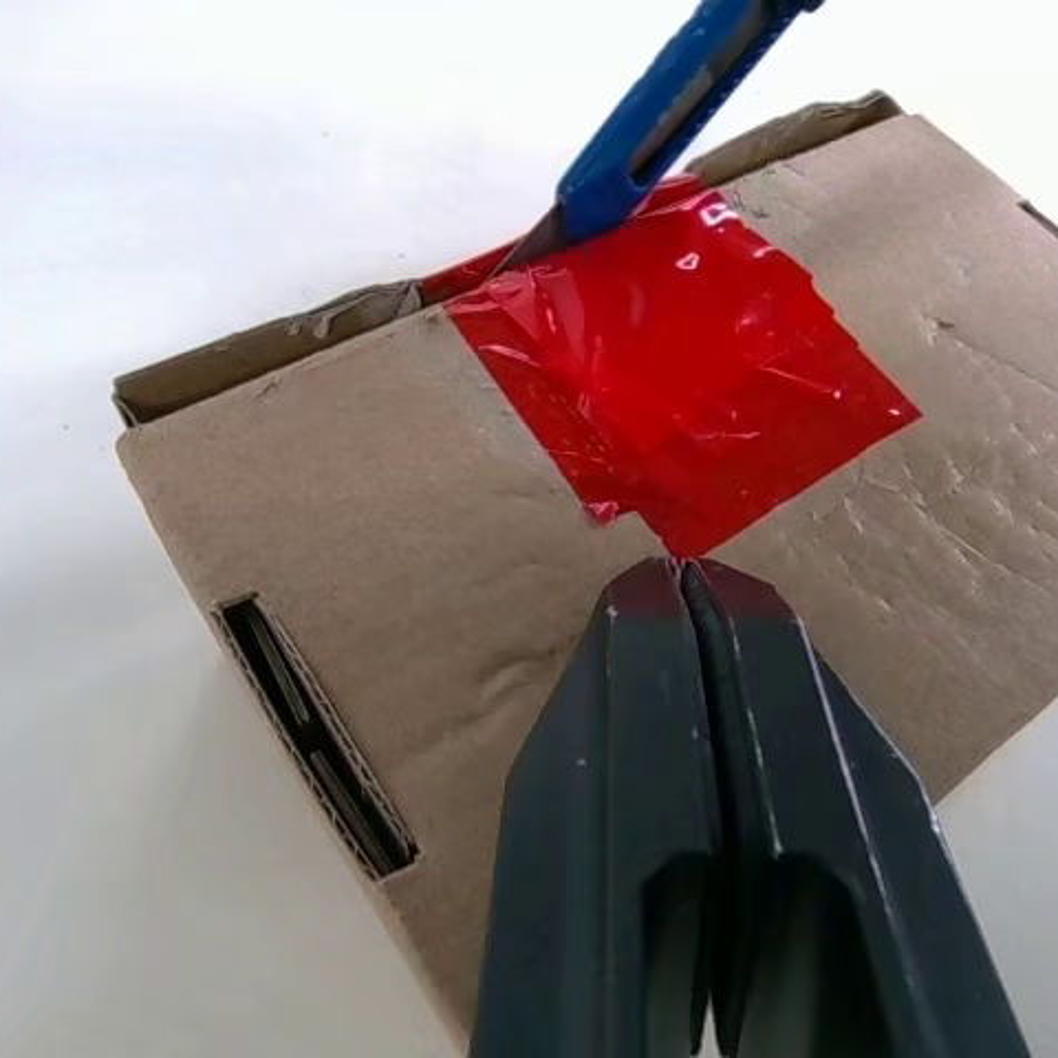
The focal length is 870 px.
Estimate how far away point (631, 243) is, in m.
0.14
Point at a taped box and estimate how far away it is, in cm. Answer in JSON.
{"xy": [391, 538], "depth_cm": 10.4}
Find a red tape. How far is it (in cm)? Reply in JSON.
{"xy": [671, 353], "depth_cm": 12.6}
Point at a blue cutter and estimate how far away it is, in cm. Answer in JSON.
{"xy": [730, 34], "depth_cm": 12.6}
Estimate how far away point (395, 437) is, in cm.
11.1
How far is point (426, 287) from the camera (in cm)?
12.5
